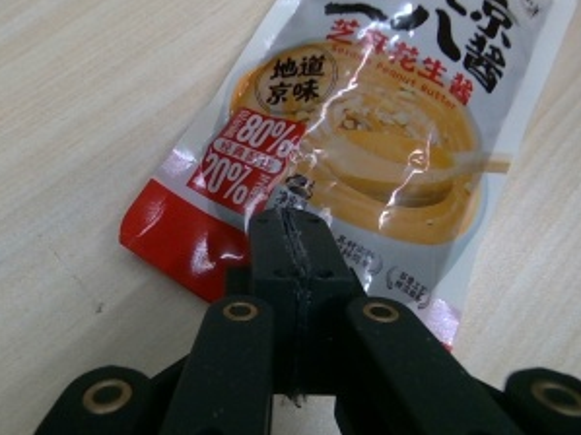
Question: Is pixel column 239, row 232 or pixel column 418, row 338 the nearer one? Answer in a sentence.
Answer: That would be pixel column 418, row 338.

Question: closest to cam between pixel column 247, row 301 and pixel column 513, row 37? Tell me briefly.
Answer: pixel column 247, row 301

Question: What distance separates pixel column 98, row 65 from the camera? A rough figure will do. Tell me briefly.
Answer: 129 millimeters, roughly.

